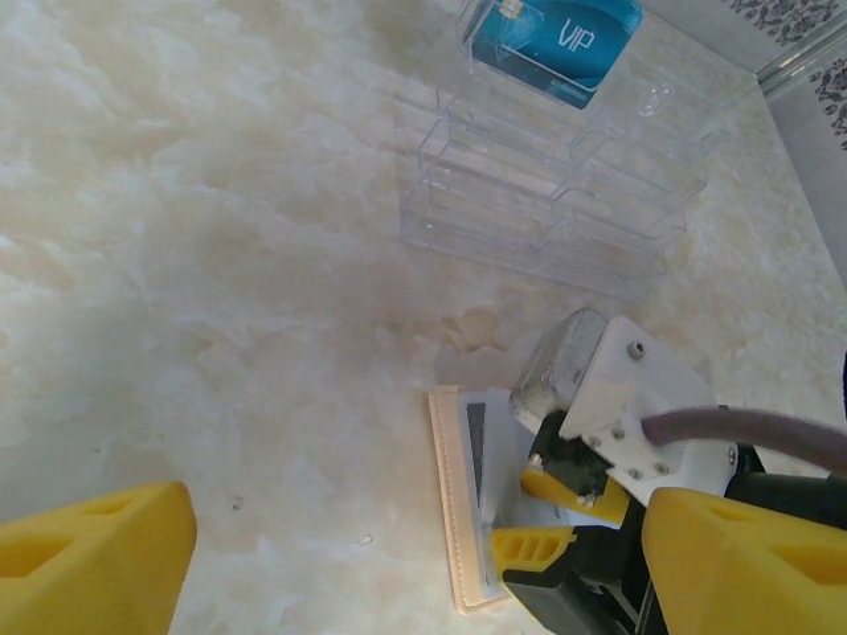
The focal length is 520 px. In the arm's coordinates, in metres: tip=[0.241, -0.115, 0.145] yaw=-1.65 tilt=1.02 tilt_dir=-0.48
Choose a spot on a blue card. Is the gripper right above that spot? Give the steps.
Blue card: at (556, 40)
Spot straight below the gripper: (230, 540)
Error right in the picture ≈ 0.106 m
Error up in the picture ≈ 0.243 m
Picture right, in the arm's axes = (cos(yaw), sin(yaw)) = (cos(-1.65), sin(-1.65)) = (-0.079, -0.997)
Picture up, in the arm's axes = (-sin(yaw), cos(yaw)) = (0.997, -0.079)
Move = error right × picture right + error up × picture up = 0.106 × (-0.079, -0.997) + 0.243 × (0.997, -0.079) = (0.234, -0.125) m
New position = tip + move = (0.241, -0.115) + (0.234, -0.125) = (0.475, -0.240) m
Length of the move = √(0.234² + (-0.125)²) = 0.265 m
Lined up (within 0.02 m)? 0.265 ≥ 0.02, so no
